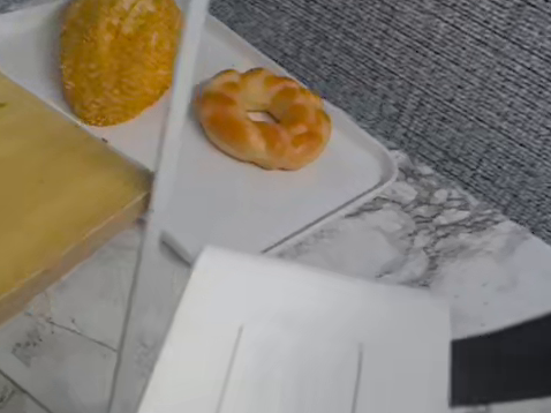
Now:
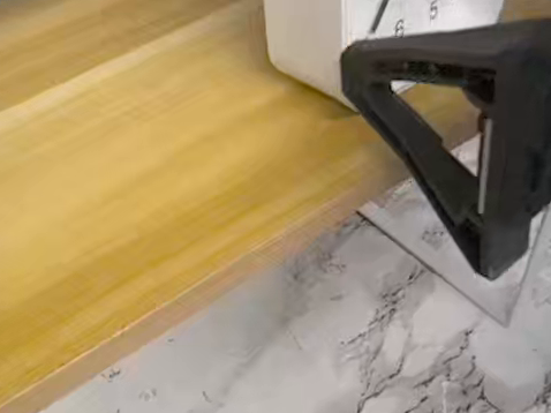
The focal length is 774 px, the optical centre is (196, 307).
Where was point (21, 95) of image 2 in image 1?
out of view
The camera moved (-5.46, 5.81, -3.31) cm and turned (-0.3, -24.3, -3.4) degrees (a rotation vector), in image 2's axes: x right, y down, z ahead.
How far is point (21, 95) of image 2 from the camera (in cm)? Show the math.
In image 1: out of view, so can't triangulate
Estimated depth ≈ 30.2 cm
